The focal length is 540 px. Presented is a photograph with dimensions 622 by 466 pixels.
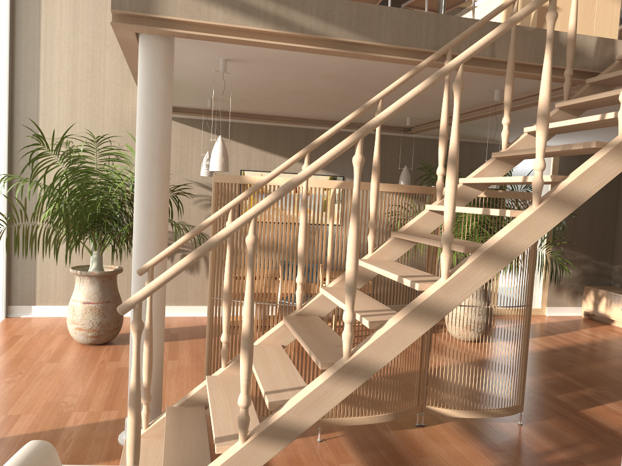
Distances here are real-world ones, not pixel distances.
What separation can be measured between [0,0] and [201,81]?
8.50ft

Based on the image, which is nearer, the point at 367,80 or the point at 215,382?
the point at 215,382

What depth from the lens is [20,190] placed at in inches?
236

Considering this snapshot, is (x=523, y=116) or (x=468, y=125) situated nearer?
(x=523, y=116)

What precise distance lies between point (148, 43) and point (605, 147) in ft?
8.04

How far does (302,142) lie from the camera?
671cm

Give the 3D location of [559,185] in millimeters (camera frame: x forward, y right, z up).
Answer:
(2436, 1122, 216)

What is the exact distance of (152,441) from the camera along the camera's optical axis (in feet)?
9.60

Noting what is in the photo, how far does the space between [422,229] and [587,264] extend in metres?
5.69

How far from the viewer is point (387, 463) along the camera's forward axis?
315 centimetres

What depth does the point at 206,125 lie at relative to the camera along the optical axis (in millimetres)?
6417

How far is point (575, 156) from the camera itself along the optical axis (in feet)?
25.1

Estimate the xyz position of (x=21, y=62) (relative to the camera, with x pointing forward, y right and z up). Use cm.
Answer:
(590, -317, 187)

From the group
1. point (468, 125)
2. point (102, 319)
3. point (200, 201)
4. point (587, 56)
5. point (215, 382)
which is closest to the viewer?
point (215, 382)

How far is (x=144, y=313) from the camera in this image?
3166mm

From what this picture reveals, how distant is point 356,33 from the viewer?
321 centimetres

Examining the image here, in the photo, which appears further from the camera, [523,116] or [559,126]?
[523,116]

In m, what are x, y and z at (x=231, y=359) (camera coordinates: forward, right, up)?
(3.39, -0.50, -0.80)

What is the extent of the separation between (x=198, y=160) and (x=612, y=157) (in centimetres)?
485

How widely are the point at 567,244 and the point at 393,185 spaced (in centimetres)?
540

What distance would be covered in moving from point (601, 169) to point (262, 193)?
1817 millimetres

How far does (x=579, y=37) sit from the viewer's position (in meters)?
3.56

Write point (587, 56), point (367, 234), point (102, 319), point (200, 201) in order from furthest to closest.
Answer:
point (200, 201) → point (102, 319) → point (587, 56) → point (367, 234)
